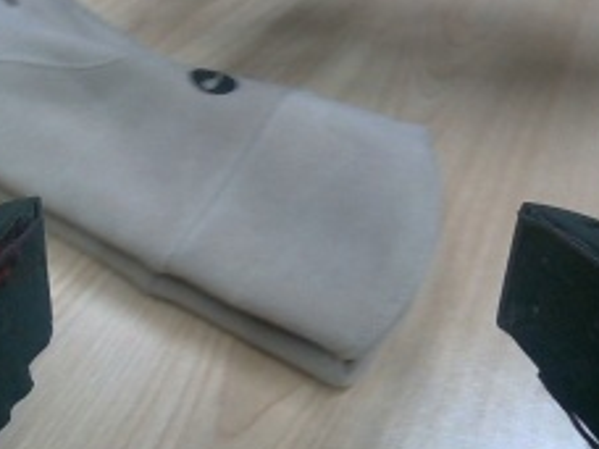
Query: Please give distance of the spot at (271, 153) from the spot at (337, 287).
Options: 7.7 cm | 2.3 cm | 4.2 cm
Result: 4.2 cm
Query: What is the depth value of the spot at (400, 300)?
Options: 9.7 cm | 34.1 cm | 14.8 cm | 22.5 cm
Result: 14.8 cm
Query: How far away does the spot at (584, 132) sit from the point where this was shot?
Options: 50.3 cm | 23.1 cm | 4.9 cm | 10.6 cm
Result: 23.1 cm
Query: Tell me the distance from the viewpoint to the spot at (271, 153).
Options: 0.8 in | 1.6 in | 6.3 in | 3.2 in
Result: 6.3 in
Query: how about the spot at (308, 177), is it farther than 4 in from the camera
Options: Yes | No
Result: Yes
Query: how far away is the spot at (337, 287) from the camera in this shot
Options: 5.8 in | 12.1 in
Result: 5.8 in
